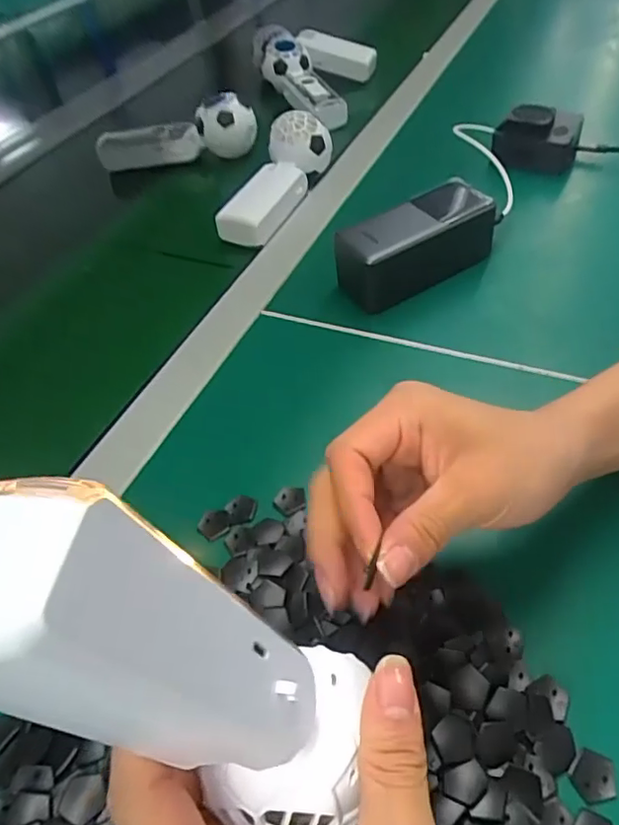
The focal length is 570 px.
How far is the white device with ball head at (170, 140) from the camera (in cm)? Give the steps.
Edges: (104, 168), (255, 116)
Actual span: about 18.5 cm
Span in pixels = sqrt((255 - 104)^2 + (168 - 116)^2) = 160 px
Depth = focal length * actual span / span in pixels = 570 * 18.5 / 160 = 65.9 cm
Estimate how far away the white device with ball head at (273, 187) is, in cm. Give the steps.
Edges: (316, 117), (236, 245)
Actual span: about 14.8 cm
Span in pixels = sqrt((316 - 236)^2 + (245 - 117)^2) = 151 px
Depth = focal length * actual span / span in pixels = 570 * 14.8 / 151 = 55.9 cm
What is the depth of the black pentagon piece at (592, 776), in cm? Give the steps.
Edges: (590, 749), (590, 804)
Actual span: about 2.4 cm
Span in pixels = 804 - 749 = 55 px
Depth = focal length * actual span / span in pixels = 570 * 2.4 / 55 = 24.9 cm
